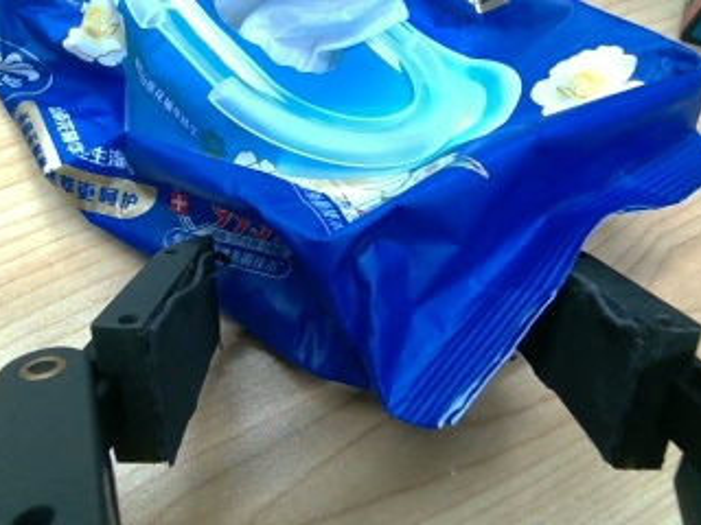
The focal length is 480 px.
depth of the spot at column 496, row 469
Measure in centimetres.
10.3 centimeters.

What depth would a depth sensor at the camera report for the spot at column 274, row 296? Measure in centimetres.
8.9 centimeters.

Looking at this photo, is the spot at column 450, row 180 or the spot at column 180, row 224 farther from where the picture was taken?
The spot at column 180, row 224.

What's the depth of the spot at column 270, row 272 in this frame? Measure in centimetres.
8.8 centimeters.

